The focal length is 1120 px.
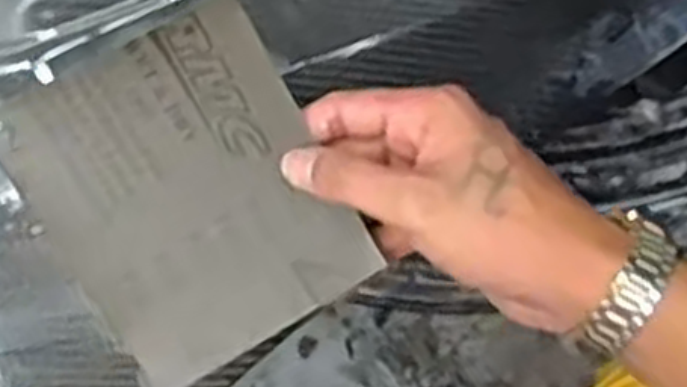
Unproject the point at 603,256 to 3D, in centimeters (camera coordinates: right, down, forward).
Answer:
(9.3, 2.3, 40.7)

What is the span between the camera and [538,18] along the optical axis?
54.5 centimetres

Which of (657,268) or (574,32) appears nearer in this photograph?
(657,268)

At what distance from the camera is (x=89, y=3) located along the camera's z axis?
1.728 ft

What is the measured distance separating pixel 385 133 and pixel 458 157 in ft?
0.14

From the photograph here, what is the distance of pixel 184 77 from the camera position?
0.44 m

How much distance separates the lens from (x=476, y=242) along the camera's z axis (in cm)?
41.7

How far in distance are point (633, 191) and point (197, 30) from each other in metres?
0.26

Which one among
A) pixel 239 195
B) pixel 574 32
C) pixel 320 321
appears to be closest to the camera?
pixel 239 195

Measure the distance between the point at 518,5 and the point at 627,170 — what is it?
104 millimetres

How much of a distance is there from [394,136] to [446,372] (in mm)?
375

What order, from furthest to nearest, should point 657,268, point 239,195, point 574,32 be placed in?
point 574,32 → point 239,195 → point 657,268

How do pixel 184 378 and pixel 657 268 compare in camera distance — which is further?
pixel 184 378

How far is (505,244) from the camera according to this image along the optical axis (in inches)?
16.29

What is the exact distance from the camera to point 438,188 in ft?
1.38

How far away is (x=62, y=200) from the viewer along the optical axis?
0.45 metres

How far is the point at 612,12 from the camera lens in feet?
1.82

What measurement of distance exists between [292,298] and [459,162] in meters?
0.10

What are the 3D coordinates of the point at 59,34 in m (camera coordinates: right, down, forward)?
(-0.134, -0.075, 0.522)

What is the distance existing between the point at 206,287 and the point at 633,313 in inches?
6.83

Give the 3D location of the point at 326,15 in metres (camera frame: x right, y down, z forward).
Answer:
(-0.008, -0.084, 0.530)

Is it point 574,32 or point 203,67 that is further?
point 574,32

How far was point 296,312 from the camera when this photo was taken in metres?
0.48
